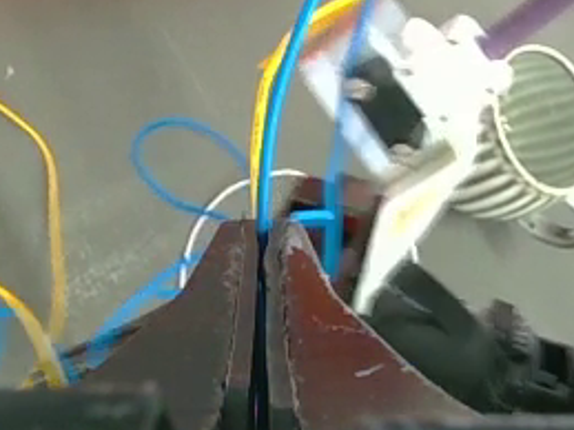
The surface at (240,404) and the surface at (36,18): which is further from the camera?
the surface at (36,18)
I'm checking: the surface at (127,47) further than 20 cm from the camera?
yes
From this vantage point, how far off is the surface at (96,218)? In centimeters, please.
41.5 cm
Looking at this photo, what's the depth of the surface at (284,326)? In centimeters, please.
9.8 cm
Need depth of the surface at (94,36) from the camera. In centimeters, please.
42.8 cm
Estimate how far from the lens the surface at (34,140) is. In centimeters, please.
40.4 cm
